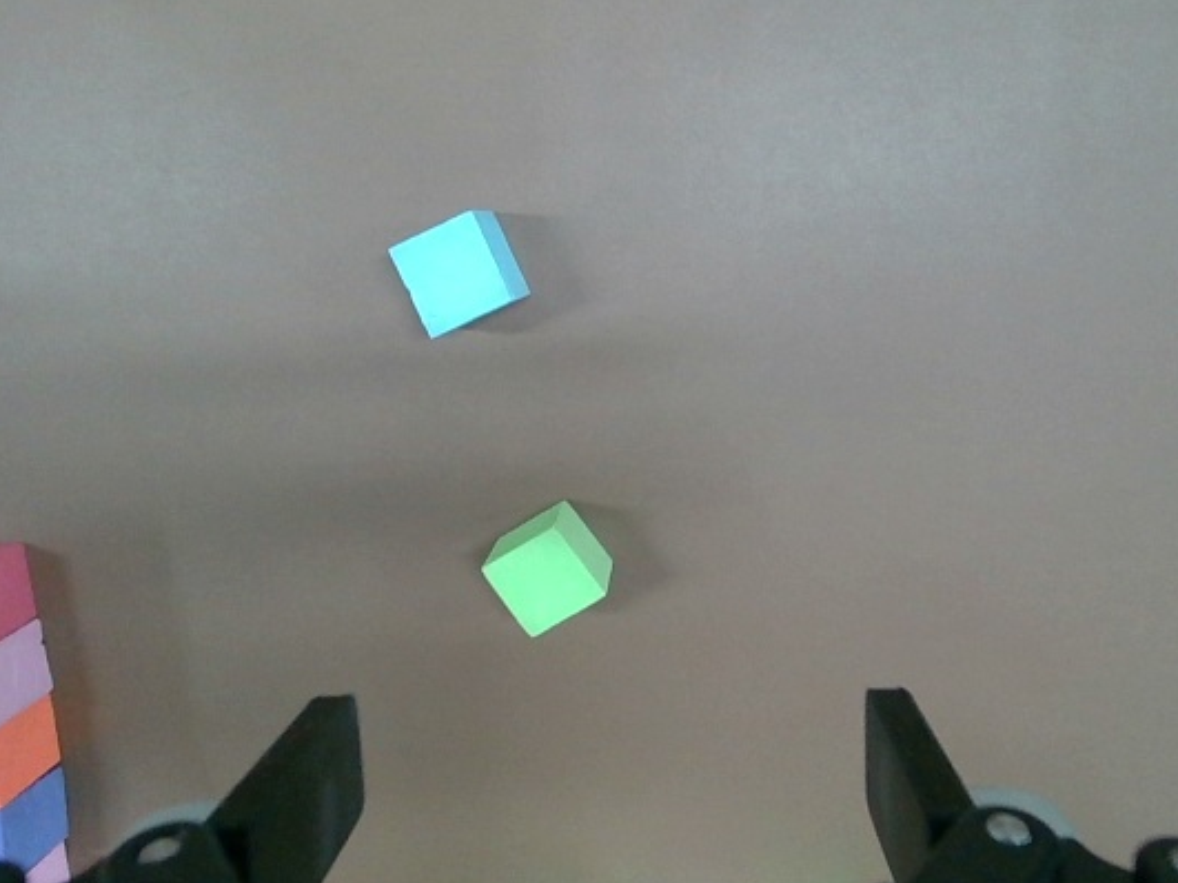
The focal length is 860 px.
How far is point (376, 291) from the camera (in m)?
0.590
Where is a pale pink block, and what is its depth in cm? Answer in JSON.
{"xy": [5, 679], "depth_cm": 61.1}
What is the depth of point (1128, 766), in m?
0.646
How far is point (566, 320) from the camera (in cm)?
59.2
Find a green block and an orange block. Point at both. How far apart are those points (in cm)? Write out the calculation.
Green block: at (546, 569), depth ≈ 56.2 cm
Orange block: at (5, 762), depth ≈ 61.0 cm
Offset in the image plane ≈ 42.3 cm
Depth offset = 61.0 − 56.2 = 4.8 cm
Total distance = √(offset in the image plane² + depth offset²) = √(42.3² + 4.8²) = 42.6 cm
